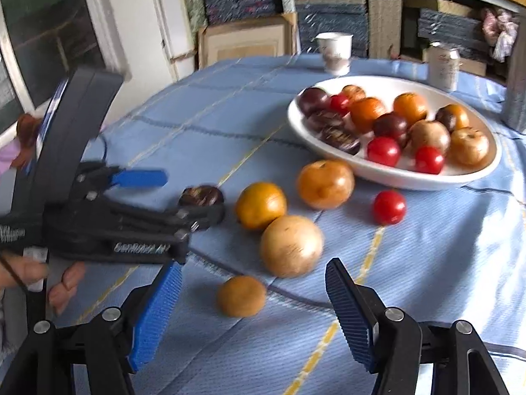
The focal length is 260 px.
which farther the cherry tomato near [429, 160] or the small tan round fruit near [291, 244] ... The cherry tomato
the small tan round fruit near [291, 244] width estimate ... 4 cm
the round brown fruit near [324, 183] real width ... 5 cm
